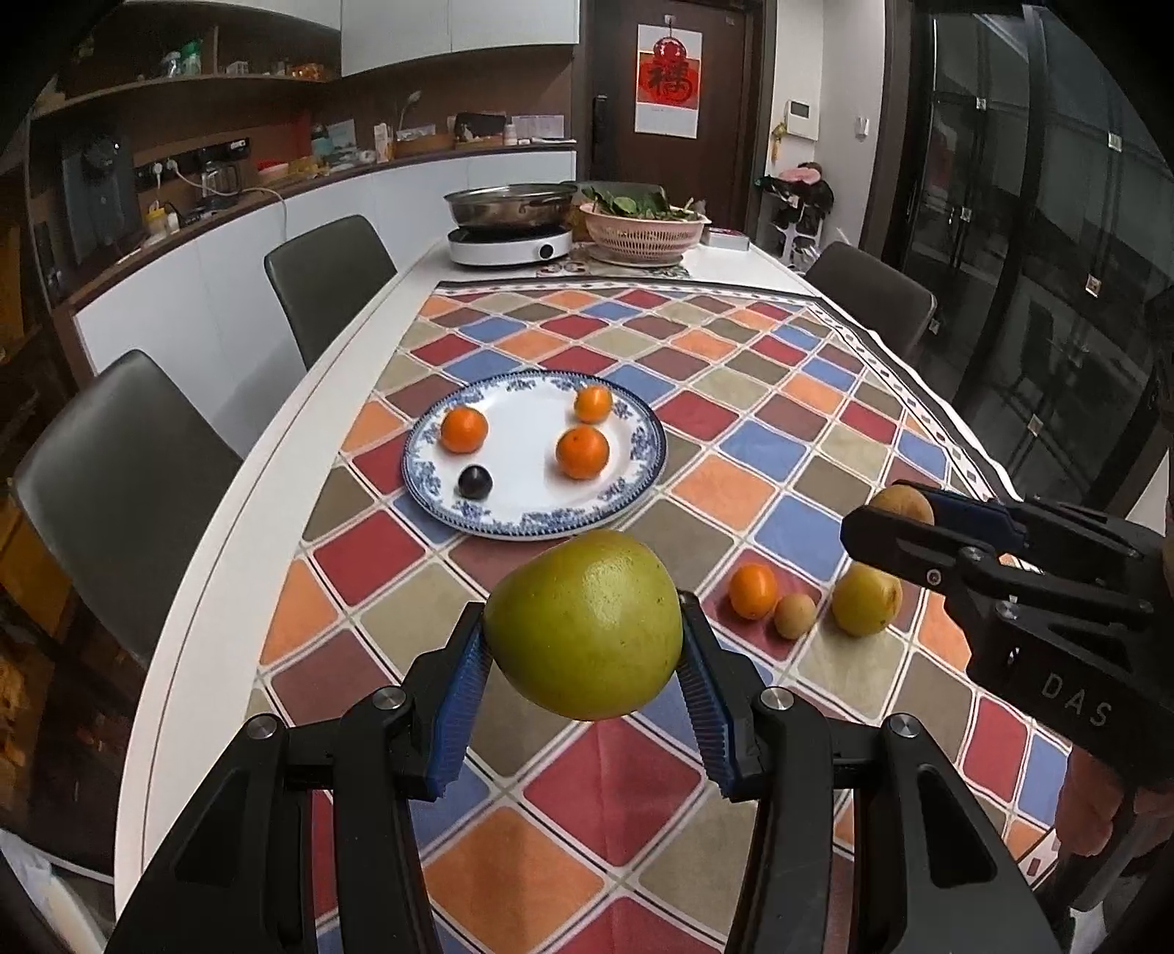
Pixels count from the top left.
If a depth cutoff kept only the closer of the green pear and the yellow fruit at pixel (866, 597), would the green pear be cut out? No.
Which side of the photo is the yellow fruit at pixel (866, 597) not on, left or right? Left.
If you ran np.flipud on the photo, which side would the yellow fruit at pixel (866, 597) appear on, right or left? Right.
